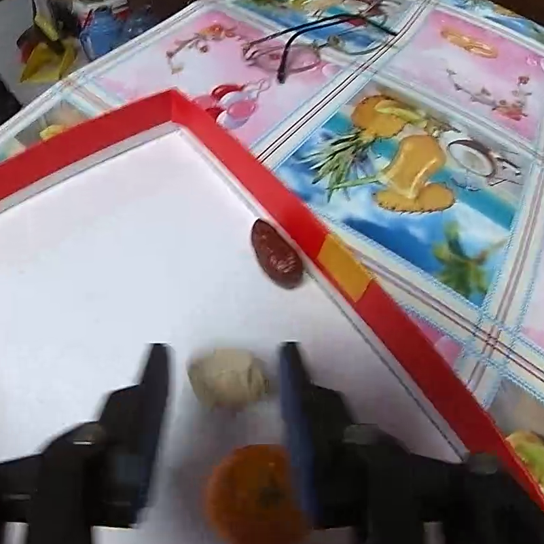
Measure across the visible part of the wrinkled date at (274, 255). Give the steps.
Actual size ~ 2.9 cm
Opposite edges: (251, 231), (299, 282)
Apparent size = sqrt((299 - 251)**2 + (282 - 231)**2) = 70 px
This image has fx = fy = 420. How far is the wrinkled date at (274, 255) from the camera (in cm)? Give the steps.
Distance from the camera = focal length * actual size / apparent size = 420 * 2.9 / 70 = 17.4 cm
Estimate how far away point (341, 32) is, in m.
0.29
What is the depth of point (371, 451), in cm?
7.0
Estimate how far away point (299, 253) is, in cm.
16.6
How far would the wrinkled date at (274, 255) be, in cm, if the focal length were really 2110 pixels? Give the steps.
Distance from the camera = focal length * actual size / apparent size = 2110 * 2.9 / 70 = 87.4 cm
